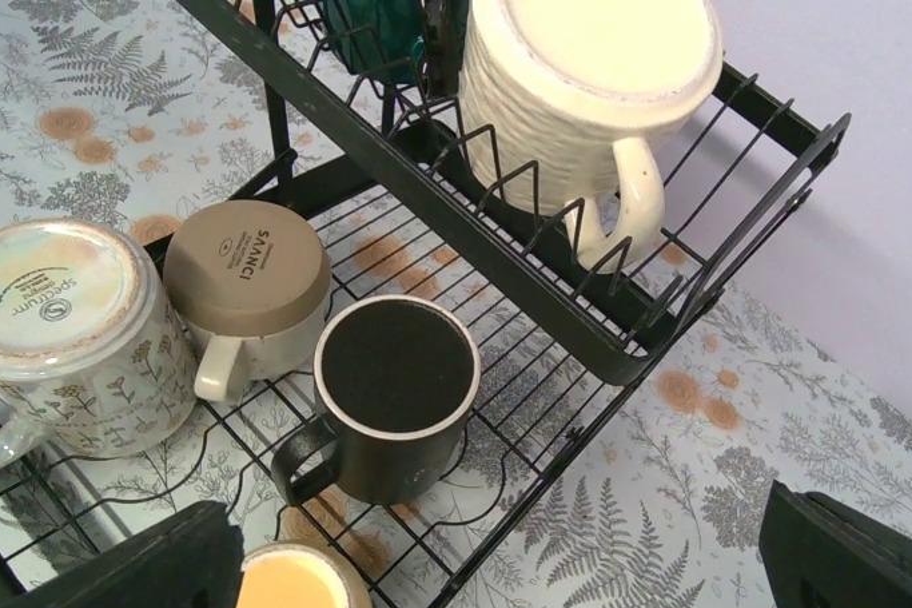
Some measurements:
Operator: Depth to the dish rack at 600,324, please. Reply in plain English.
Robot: About 0.185 m.
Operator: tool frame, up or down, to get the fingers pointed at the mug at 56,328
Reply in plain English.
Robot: It's down.
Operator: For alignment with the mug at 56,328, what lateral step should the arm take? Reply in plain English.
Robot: Best guess: 0.202 m left.
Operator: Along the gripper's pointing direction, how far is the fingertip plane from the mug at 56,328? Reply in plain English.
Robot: Close to 0.148 m.
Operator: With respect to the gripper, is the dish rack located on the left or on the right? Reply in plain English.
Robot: For the dish rack, it's right.
